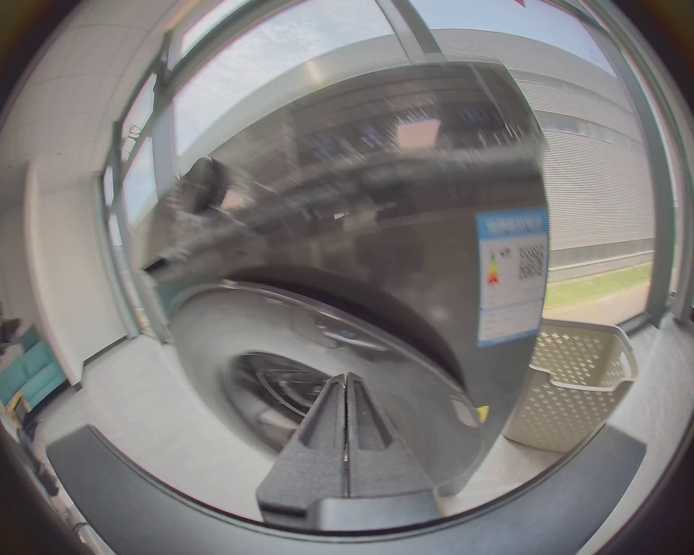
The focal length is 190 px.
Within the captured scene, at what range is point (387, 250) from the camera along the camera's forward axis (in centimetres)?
13.4

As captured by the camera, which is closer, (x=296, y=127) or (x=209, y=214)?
(x=296, y=127)

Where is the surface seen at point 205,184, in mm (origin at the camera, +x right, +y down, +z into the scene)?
(-135, -89, 144)

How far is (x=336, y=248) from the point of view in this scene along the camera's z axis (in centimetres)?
14.2

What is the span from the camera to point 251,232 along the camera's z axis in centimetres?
15.1

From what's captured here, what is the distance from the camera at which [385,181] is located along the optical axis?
0.369ft

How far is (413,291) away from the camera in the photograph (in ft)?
0.459

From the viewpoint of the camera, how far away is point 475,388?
0.156 metres

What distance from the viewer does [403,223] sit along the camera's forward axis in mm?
123

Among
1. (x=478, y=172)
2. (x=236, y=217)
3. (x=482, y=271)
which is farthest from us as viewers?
(x=236, y=217)

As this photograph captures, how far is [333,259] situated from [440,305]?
92 millimetres

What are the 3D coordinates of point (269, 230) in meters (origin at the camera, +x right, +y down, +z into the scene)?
(-0.064, -0.038, 0.146)

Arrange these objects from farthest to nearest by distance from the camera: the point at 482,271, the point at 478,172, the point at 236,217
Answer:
the point at 236,217
the point at 482,271
the point at 478,172

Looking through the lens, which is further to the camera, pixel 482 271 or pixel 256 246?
pixel 256 246

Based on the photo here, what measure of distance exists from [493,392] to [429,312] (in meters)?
0.135

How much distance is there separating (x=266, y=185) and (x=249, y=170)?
0.025m

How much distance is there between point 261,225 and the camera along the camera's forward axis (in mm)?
145

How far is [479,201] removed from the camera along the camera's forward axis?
0.105m

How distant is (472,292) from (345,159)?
0.133 m

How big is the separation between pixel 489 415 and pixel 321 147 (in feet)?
1.075

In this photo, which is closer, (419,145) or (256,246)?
(419,145)

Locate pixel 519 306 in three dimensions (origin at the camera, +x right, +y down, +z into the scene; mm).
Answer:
(143, 25, 120)
